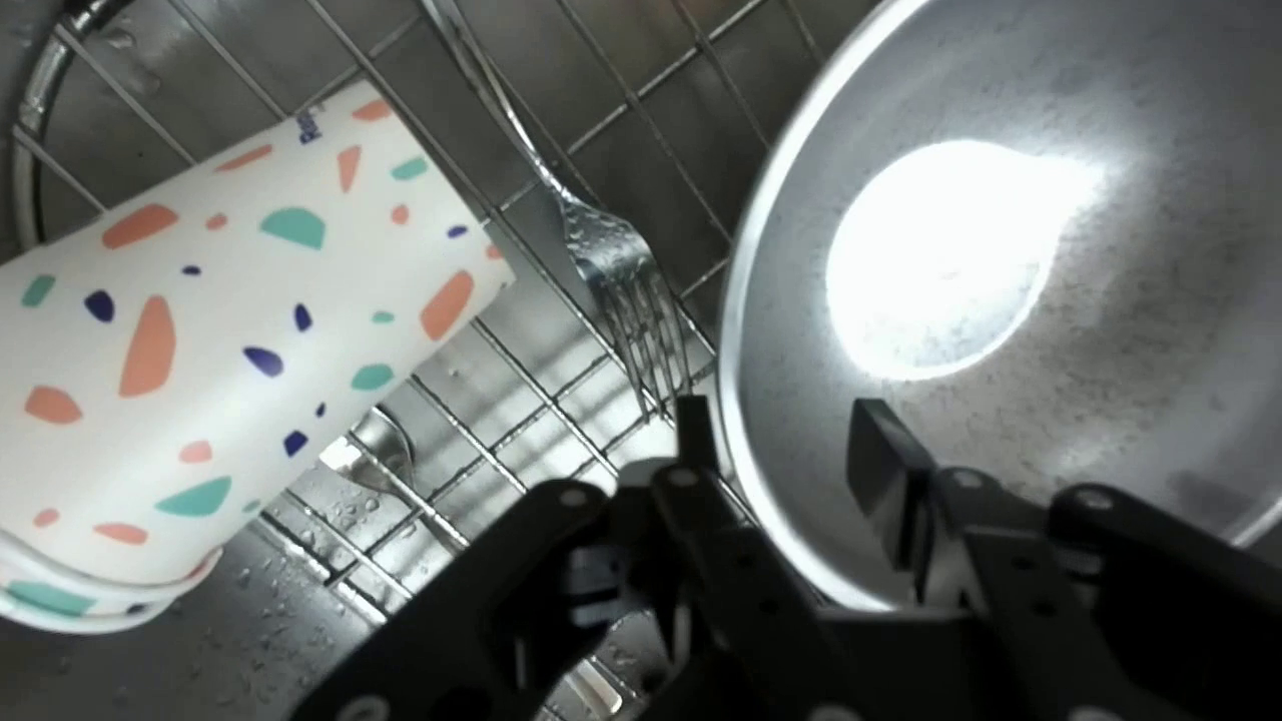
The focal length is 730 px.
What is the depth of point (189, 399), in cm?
14.4
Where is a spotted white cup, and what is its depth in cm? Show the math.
Location: (261, 321)
Edges: (92, 222), (289, 484)
Apparent span = sqrt((289 - 92)**2 + (484 - 222)**2) = 328 px
Physical span ~ 6.8 cm
Depth = focal length * physical span / apparent span = 730 * 6.8 / 328 = 15.1 cm
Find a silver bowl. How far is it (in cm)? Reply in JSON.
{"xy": [1123, 341], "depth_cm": 23.6}
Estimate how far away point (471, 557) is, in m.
0.103
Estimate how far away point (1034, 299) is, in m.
0.246
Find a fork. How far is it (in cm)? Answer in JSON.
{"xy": [614, 251], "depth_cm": 23.0}
